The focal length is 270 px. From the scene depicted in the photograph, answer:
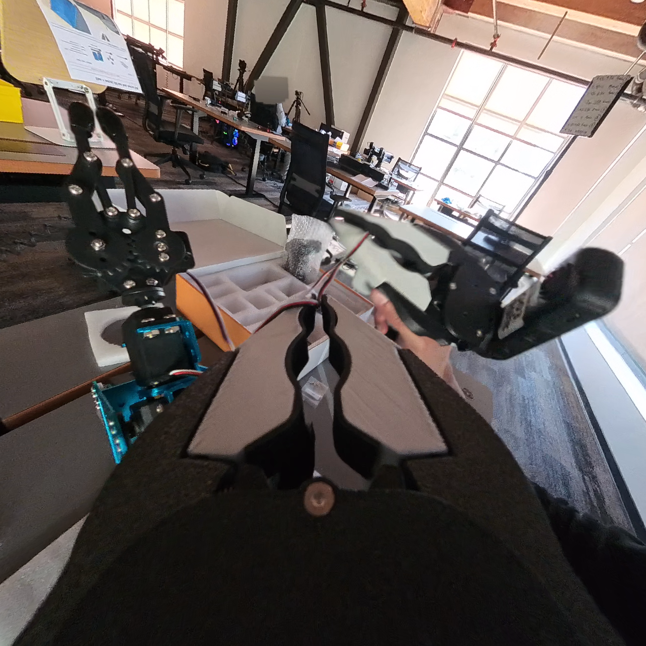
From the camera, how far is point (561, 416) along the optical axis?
2021mm

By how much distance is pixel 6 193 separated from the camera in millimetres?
780

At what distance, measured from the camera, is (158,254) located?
0.512 feet

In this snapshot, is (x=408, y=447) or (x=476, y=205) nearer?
(x=408, y=447)

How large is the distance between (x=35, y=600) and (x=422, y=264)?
17.14 inches

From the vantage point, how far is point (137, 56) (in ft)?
8.167

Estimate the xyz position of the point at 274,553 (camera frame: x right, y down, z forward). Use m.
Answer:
(-0.008, 0.038, 0.045)

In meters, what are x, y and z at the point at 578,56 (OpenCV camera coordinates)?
(3.821, -3.987, 4.053)

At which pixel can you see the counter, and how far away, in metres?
(45,349), 0.403 metres

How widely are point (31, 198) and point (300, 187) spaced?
74.01 inches

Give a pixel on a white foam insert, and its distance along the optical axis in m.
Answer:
(258, 290), 0.584 m

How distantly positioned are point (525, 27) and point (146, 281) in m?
6.720

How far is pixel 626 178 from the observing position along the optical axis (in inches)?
164.33

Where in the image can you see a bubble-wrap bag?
[307, 248]

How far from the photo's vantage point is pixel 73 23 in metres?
0.761

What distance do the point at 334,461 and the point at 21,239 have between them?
2.202 metres

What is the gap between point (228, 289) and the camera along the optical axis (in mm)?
554

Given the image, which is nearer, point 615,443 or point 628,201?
point 615,443

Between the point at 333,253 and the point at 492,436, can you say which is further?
the point at 333,253

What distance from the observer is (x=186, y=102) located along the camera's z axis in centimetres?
289.4
